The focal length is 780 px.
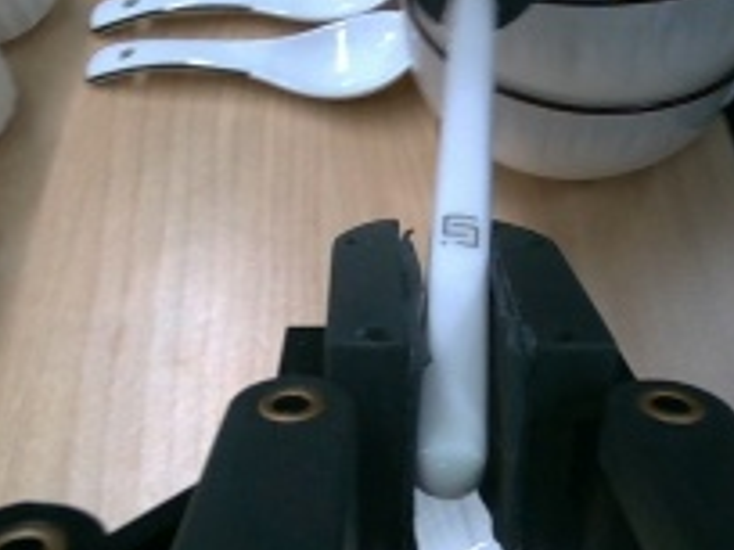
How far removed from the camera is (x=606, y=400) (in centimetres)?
7.5

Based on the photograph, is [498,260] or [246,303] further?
[246,303]

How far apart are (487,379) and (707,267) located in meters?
0.19

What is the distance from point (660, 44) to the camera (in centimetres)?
19.8

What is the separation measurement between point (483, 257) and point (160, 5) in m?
0.26

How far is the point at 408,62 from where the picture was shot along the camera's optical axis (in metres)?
0.28

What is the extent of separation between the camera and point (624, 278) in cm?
25.8

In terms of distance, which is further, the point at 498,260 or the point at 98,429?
the point at 98,429

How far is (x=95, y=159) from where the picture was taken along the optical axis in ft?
0.96

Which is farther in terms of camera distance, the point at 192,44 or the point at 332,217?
the point at 192,44

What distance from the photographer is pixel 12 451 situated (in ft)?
0.76

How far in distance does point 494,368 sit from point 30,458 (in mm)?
185

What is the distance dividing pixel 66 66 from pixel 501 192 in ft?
0.60

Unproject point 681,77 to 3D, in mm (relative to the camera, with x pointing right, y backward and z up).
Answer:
(84, -208, 53)

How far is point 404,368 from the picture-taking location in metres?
0.08

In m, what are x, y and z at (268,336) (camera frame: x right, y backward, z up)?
(-0.032, -0.251, -0.020)

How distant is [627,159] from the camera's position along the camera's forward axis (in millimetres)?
240

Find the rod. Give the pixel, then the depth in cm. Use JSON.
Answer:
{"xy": [458, 138], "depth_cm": 11.2}
